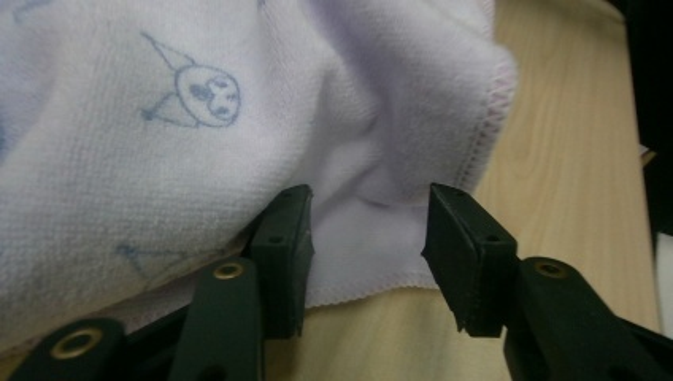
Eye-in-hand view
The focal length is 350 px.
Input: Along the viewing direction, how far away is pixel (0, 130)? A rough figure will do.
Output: around 8 centimeters
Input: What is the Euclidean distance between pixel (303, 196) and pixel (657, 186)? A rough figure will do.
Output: around 45 centimeters
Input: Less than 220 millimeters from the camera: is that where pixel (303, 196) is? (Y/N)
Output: Y
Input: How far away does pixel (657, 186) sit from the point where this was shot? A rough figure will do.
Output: around 37 centimeters
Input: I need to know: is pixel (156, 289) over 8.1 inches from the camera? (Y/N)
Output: N
